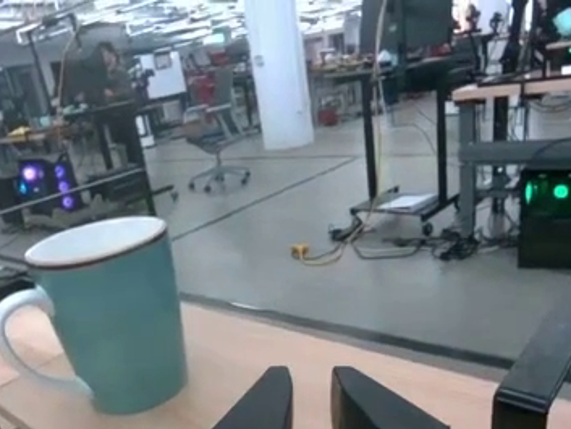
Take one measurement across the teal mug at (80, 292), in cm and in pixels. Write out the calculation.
Actual size ~ 12.7 cm
Endpoints: (71, 228), (99, 409)
Apparent size = sqrt((99 - 71)**2 + (409 - 228)**2) = 183 px
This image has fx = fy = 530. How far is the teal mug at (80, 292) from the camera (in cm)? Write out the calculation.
Depth = focal length * actual size / apparent size = 530 * 12.7 / 183 = 36.8 cm
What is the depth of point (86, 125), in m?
4.43
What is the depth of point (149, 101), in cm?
450.7
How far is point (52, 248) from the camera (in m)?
0.35
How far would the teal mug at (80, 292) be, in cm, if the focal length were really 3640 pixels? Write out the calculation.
Depth = focal length * actual size / apparent size = 3640 * 12.7 / 183 = 252.6 cm
